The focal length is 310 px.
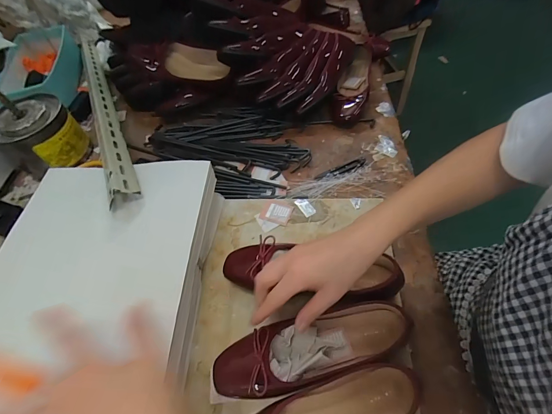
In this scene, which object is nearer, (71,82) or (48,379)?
(48,379)

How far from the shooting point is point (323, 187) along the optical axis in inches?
21.21

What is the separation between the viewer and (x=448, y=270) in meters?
0.495

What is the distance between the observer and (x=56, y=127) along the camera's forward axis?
1.947 feet

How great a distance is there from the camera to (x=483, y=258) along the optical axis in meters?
0.458

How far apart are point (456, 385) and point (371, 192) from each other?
0.292 metres

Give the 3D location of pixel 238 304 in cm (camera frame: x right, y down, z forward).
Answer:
(-5.1, 13.5, 43.2)

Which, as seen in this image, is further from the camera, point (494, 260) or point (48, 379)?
point (494, 260)

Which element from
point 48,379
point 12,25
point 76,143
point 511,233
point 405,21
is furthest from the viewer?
point 405,21

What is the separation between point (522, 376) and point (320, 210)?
31.7cm

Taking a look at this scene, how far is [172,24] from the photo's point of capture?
1.904 ft

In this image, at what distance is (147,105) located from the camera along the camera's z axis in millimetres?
707

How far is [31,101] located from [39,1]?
1.374 feet

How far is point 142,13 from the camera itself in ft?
1.890

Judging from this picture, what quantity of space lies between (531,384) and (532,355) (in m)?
0.023

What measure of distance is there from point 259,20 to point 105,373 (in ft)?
1.885

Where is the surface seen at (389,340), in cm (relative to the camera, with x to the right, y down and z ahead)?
(14.1, 16.4, 37.7)

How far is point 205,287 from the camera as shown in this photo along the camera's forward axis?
0.453 meters

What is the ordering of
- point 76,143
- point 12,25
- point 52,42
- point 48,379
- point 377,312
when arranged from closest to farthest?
point 48,379, point 377,312, point 76,143, point 12,25, point 52,42

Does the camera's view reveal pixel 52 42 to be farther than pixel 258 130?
Yes

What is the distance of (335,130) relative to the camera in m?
0.635

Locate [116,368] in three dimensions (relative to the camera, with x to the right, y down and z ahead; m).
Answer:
(-0.128, 0.130, 0.254)

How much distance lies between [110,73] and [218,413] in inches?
30.35
